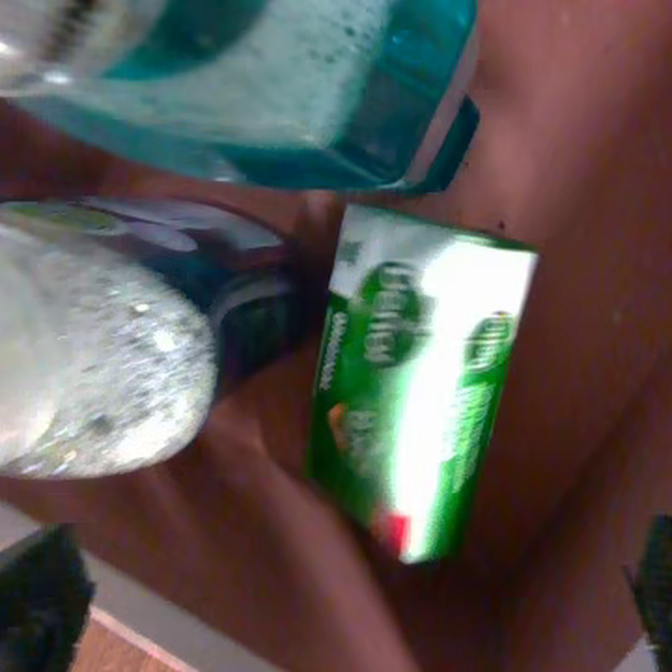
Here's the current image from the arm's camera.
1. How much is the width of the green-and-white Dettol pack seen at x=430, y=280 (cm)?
5.0
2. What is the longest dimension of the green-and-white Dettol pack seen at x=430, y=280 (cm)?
8.6
